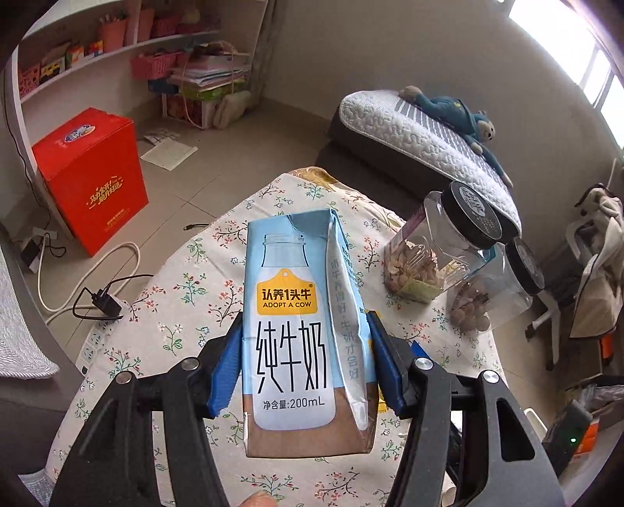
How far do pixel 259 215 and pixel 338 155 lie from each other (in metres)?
0.332

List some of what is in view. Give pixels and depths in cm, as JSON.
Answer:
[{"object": "worktop", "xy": [187, 296], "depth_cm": 25.0}, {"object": "milk carton", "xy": [300, 332], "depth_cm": 9.8}]

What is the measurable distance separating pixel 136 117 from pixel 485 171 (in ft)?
4.618

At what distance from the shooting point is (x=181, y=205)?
0.638 metres

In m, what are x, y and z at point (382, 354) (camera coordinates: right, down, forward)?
(0.029, 0.037, 0.085)

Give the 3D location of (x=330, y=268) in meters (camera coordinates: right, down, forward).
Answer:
(0.011, 0.005, 0.111)

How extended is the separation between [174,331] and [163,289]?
53 millimetres

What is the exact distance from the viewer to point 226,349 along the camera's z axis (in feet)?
0.277

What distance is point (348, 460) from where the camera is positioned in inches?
7.57

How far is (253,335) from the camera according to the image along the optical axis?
9.6cm

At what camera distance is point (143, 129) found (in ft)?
2.642

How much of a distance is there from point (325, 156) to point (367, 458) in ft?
2.032

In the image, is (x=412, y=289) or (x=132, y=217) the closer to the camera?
(x=412, y=289)

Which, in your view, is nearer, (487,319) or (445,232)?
(445,232)

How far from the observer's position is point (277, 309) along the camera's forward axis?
103mm

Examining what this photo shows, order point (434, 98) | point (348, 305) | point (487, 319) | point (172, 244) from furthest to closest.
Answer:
point (434, 98) → point (172, 244) → point (487, 319) → point (348, 305)

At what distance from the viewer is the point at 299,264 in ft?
0.372

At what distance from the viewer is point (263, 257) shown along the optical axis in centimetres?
11.4
